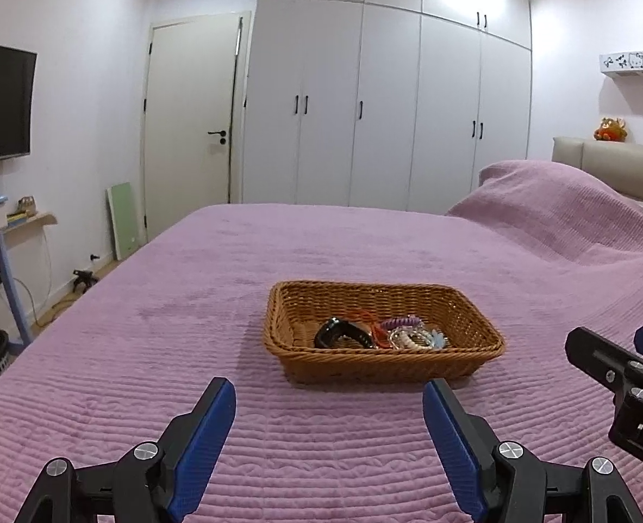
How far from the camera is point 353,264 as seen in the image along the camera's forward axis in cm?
77.2

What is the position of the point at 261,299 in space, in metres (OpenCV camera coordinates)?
(-0.103, 0.064, 0.568)

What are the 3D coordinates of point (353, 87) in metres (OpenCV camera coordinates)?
(0.200, -1.148, 1.997)

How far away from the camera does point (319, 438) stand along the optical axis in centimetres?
28.7

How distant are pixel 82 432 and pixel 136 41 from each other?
2.98 m

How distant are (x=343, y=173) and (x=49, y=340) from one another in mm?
2006

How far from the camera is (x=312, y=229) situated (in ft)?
3.53

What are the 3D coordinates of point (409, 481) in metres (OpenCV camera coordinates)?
(0.075, 0.189, 0.238)

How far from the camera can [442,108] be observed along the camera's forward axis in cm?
205.4

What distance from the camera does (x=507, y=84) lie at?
198.8 cm

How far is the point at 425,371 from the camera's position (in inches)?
14.25

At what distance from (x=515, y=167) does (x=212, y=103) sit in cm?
227.0

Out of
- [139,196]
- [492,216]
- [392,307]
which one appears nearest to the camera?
[392,307]

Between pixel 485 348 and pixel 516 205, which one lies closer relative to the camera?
pixel 485 348

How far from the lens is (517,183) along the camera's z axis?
133.8 cm

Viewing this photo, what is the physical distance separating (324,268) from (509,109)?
7.367 feet

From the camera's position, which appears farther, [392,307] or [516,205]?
[516,205]

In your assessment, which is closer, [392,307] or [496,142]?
[392,307]

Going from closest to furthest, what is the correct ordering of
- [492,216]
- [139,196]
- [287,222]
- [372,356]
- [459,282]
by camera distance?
[372,356] < [459,282] < [287,222] < [492,216] < [139,196]

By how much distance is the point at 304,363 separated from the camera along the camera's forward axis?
0.34m

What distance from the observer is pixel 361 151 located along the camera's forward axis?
213.7cm

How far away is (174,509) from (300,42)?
2.37 metres

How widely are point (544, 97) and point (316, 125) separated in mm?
1721
